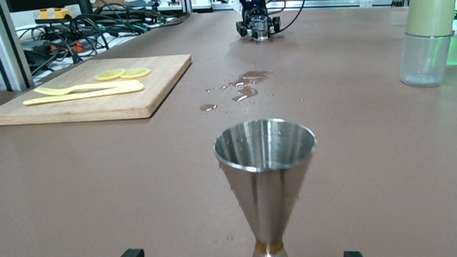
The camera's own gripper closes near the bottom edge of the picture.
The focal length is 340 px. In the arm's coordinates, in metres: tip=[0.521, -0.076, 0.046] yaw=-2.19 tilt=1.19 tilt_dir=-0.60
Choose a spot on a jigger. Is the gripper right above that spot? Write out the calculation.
Jigger: pixel (265, 230)
Where the gripper would land: (245, 256)
Offset right in the image: about 0.010 m
Offset up in the image: about 0.006 m
Image right, in the arm's axes = (cos(yaw), sin(yaw)) = (cos(-2.19), sin(-2.19)) = (-0.580, -0.814)
Image up, in the arm's axes = (-sin(yaw), cos(yaw)) = (0.814, -0.580)
Move = offset right * image right + offset up * image up = 0.010 * (-0.580, -0.814) + 0.006 * (0.814, -0.580) = (-0.001, -0.012) m
Goal = tip + move = (0.521, -0.076) + (-0.001, -0.012) = (0.520, -0.088) m
Length of the move = sqrt((-0.001)^2 + (-0.012)^2) = 0.012 m
Lined up (within 0.02 m)? 0.012 < 0.02, so yes
